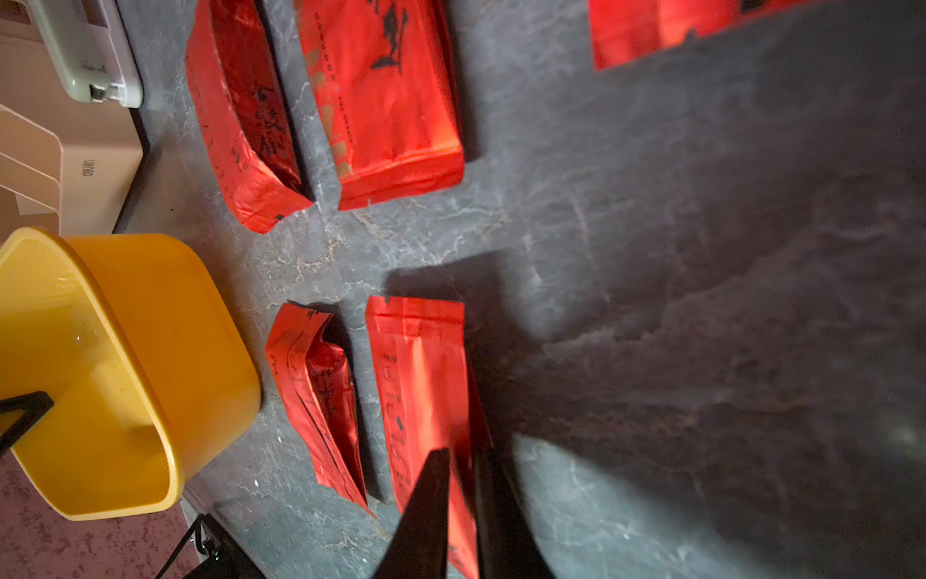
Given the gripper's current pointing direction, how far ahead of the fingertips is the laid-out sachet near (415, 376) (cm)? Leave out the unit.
2.1
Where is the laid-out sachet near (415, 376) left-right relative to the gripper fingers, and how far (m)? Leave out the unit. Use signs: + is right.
-0.015
